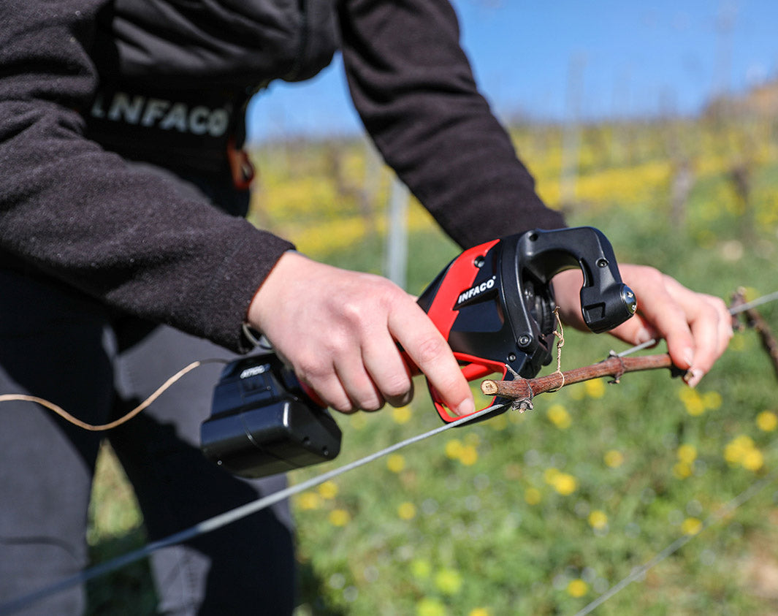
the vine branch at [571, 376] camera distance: 58.2 centimeters
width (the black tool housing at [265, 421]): 7.6 centimeters
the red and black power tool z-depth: 59.3 centimeters
